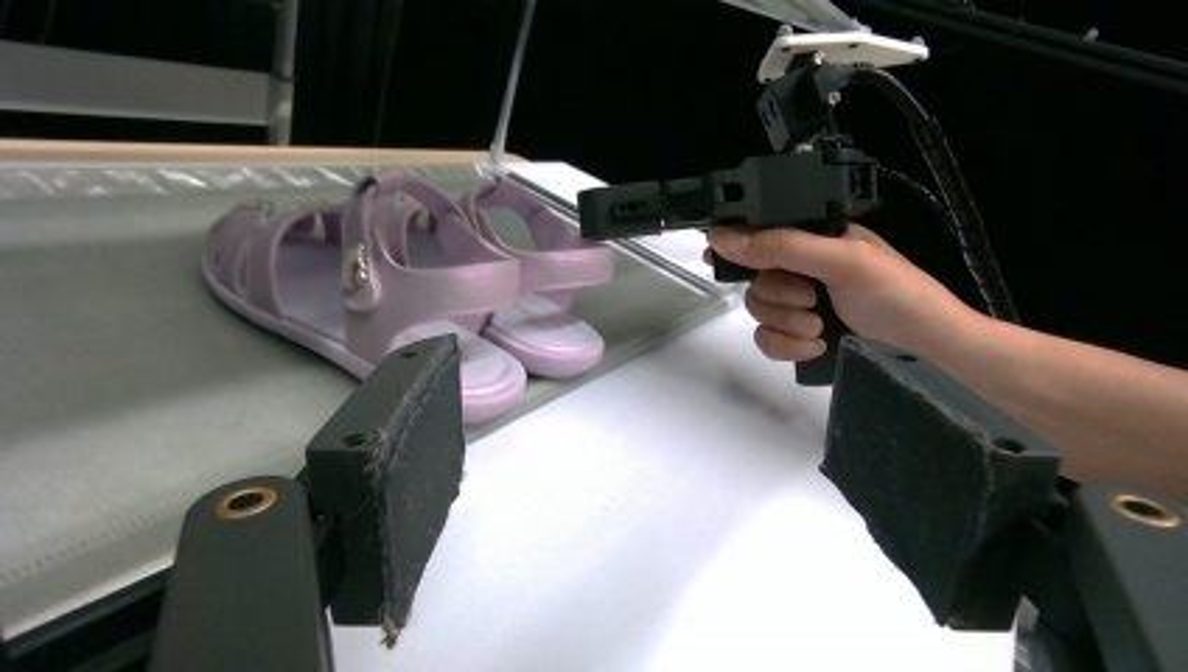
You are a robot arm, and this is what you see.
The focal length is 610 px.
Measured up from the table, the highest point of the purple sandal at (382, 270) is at 7.1 cm.
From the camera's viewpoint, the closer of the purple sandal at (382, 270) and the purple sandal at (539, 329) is the purple sandal at (382, 270).
